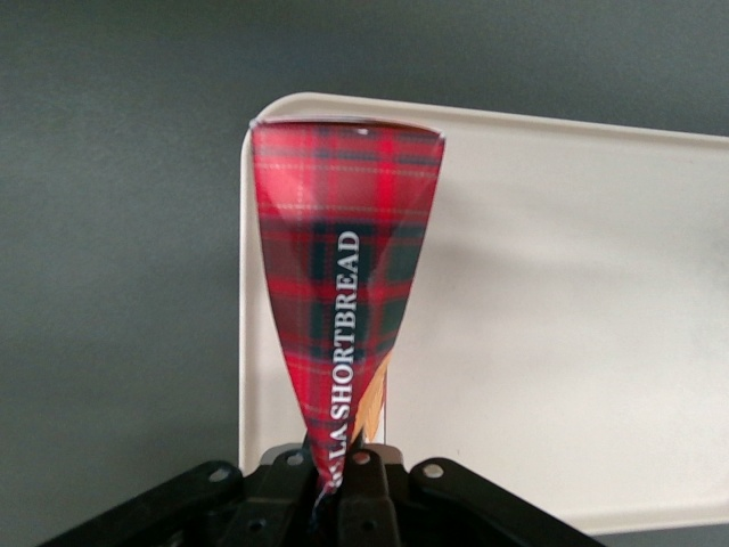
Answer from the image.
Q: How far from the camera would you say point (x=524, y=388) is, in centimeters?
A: 27.9 cm
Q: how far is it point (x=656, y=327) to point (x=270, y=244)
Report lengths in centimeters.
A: 29.0 cm
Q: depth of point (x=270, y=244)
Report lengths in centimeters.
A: 9.4 cm
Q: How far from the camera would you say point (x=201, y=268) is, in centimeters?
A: 22.8 cm
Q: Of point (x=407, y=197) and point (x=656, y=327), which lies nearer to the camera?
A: Point (x=407, y=197)
